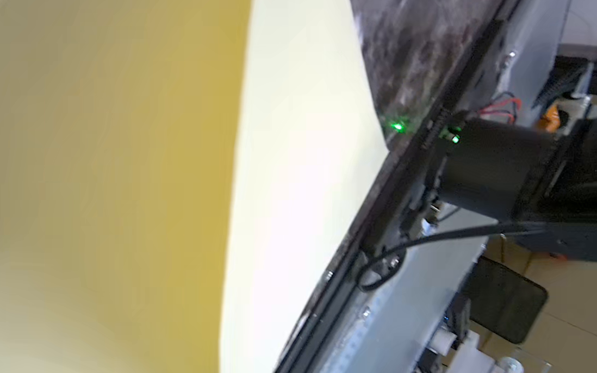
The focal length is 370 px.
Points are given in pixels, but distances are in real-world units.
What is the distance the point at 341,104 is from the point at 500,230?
151mm

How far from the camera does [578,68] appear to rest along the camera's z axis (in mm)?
595

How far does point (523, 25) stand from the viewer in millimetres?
394

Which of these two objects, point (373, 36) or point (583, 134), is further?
point (583, 134)

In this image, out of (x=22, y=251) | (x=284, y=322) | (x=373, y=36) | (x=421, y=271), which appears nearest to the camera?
(x=22, y=251)

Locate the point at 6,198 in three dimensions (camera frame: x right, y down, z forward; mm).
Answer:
(-72, 2, 78)

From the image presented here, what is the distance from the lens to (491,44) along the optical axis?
1.071 feet

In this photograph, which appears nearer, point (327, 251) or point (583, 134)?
point (327, 251)

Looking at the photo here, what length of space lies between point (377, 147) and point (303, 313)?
0.111 m

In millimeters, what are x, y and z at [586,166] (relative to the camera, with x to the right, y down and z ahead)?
(163, -8, 260)

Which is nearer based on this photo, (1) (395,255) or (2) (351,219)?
(2) (351,219)

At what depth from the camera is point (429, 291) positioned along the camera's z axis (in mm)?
535

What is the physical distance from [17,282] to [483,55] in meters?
0.337

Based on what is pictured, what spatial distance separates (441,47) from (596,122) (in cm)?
9.7

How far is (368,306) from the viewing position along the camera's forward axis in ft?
1.070

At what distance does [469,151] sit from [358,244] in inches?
3.93

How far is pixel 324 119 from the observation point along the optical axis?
190mm

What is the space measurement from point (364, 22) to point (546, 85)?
52.8 centimetres

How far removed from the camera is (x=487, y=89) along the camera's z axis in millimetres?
361

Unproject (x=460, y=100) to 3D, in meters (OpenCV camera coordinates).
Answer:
(0.114, -0.057, 0.313)

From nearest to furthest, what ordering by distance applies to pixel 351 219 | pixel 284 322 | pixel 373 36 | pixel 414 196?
pixel 373 36, pixel 284 322, pixel 351 219, pixel 414 196

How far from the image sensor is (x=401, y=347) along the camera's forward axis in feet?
1.746

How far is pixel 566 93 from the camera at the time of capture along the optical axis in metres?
0.623
